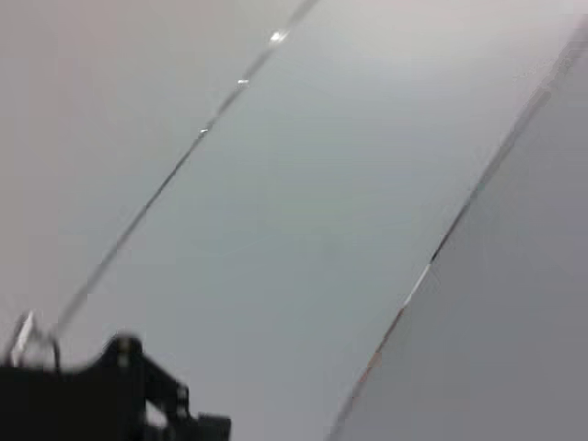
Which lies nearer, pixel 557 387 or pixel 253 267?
pixel 557 387

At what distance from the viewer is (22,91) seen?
2.129 feet

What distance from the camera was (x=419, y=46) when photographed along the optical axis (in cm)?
80.1

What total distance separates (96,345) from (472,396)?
457mm

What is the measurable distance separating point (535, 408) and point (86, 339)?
520mm

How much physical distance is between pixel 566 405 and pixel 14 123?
0.679 m

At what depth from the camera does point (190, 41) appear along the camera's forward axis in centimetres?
70.5

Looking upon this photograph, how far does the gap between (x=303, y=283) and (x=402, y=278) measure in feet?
0.500

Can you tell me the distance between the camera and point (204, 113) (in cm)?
71.3

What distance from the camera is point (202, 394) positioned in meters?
0.729

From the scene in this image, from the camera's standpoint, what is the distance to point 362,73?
0.777m

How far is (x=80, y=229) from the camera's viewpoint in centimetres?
67.4

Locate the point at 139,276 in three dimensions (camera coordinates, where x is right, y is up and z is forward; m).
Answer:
(-0.192, -0.070, 0.698)

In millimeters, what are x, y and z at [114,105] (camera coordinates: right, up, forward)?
(-216, 139, 680)

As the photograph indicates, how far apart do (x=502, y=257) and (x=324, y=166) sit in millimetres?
267

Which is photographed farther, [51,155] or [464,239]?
[464,239]

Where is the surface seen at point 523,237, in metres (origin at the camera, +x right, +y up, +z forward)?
(0.302, -0.022, 0.736)

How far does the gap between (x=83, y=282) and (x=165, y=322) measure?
111 millimetres

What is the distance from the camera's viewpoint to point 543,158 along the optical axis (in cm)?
78.2

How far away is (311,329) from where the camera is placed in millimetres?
771

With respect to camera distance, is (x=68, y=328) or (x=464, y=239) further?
(x=464, y=239)
